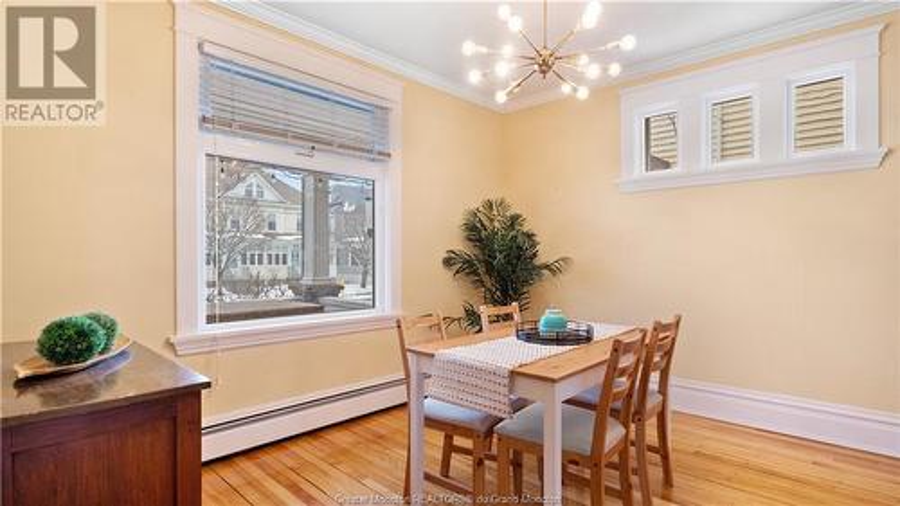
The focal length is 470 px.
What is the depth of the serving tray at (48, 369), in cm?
131.2
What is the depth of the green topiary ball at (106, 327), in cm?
156.2
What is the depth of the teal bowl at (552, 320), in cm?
244.9
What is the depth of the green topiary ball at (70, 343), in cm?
133.5
